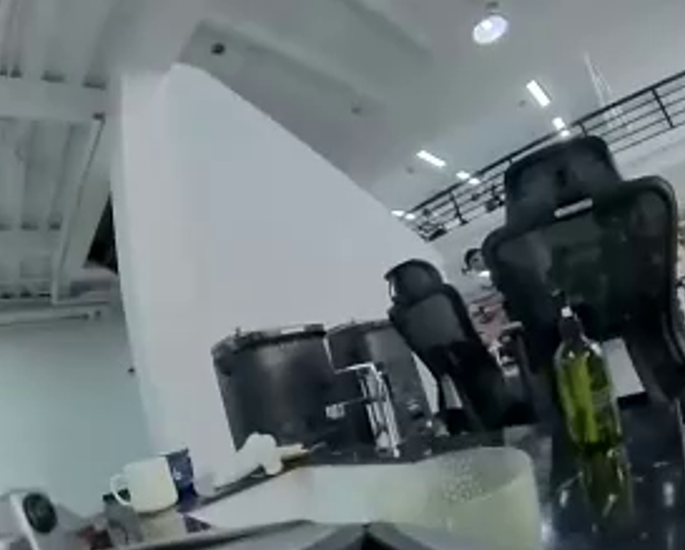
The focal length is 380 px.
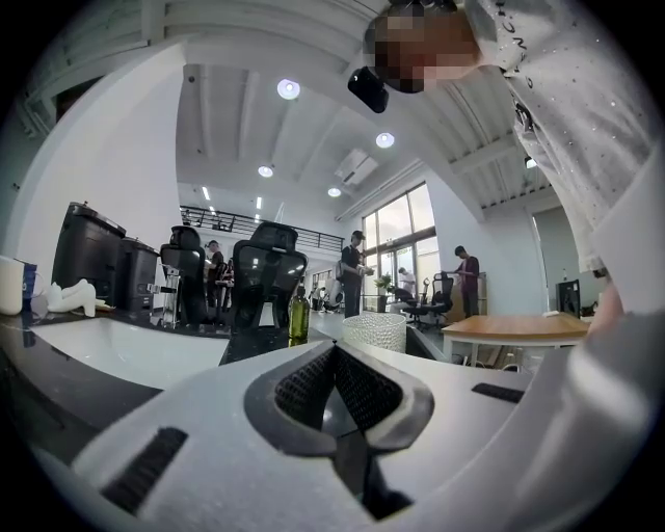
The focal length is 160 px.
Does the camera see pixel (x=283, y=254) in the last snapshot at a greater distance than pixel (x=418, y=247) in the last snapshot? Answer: No
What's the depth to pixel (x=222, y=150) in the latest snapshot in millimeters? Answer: I'd estimate 4165 millimetres.
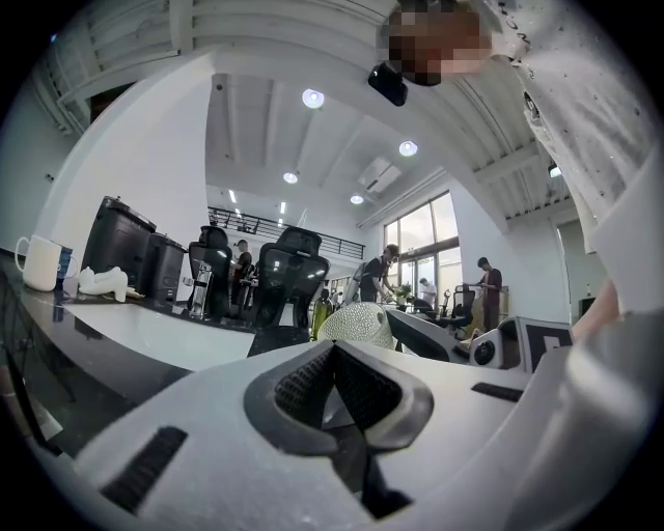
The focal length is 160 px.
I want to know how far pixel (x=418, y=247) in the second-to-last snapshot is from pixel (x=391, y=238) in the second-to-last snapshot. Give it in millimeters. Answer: Best guess: 1066 millimetres.
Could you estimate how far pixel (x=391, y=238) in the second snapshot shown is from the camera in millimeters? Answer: It's roughly 5166 millimetres from the lens.
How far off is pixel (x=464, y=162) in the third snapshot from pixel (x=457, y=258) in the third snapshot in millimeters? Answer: 2903 millimetres
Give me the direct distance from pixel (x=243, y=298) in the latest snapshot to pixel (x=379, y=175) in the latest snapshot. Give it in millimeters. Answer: The distance is about 5667 millimetres.
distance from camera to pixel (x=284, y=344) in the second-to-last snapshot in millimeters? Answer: Around 365 millimetres.
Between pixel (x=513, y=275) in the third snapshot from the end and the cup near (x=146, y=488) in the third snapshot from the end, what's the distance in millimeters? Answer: Around 986 millimetres.
